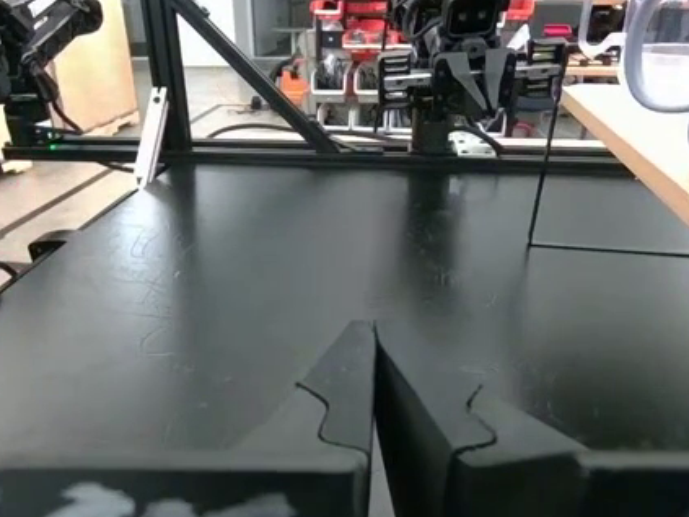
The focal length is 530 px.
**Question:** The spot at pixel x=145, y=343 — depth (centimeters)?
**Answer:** Looks like 37.2cm.

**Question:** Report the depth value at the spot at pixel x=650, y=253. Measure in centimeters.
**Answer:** It's 49.0cm away.

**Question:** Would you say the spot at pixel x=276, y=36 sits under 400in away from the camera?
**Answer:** yep

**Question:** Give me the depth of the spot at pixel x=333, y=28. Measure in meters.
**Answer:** 2.204m from the camera.

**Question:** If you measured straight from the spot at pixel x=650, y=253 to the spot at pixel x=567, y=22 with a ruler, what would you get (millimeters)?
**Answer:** It comes to 2250mm.

